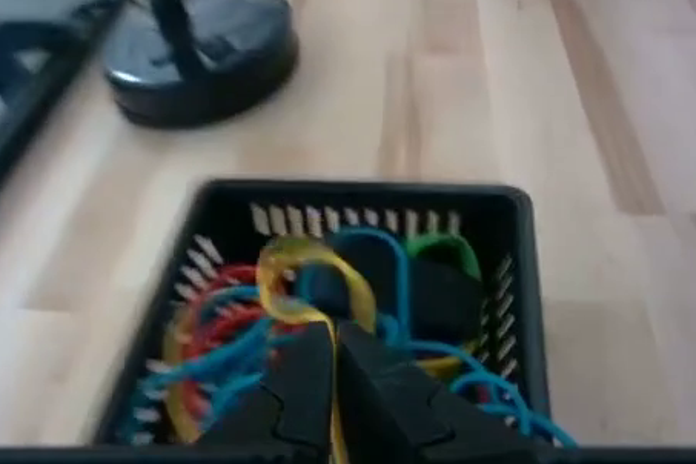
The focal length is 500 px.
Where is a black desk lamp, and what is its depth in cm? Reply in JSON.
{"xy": [202, 45], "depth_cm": 29.4}
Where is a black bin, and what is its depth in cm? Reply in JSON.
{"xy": [364, 203], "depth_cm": 17.2}
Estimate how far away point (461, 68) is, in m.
0.284
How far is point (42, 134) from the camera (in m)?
0.318
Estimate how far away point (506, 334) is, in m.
0.138
